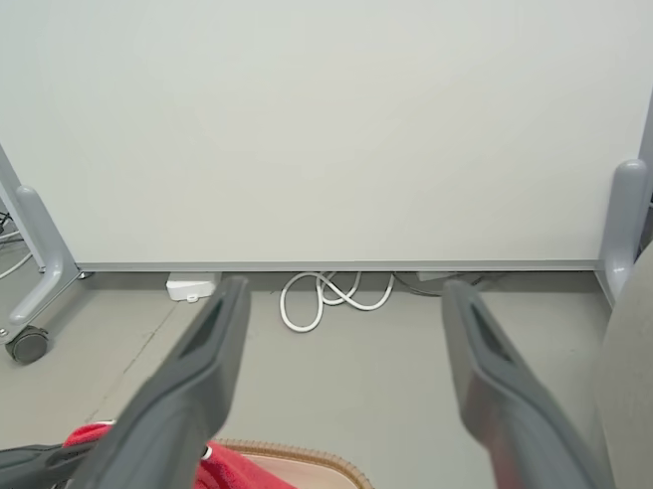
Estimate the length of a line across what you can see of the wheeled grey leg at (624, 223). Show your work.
Actual size ≈ 20.6 cm
Edge pixels: (610, 303), (636, 159)
Apparent size = √((636 − 610)² + (303 − 159)²) = 146 px
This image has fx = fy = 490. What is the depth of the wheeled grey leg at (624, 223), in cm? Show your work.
Distance = focal length × actual size / apparent size = 490 × 20.6 / 146 = 69.1 cm
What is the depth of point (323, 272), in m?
0.921
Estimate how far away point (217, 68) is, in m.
0.654
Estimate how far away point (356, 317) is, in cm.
82.0
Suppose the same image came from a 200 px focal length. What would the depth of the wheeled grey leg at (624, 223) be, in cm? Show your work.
Distance = focal length × actual size / apparent size = 200 × 20.6 / 146 = 28.2 cm
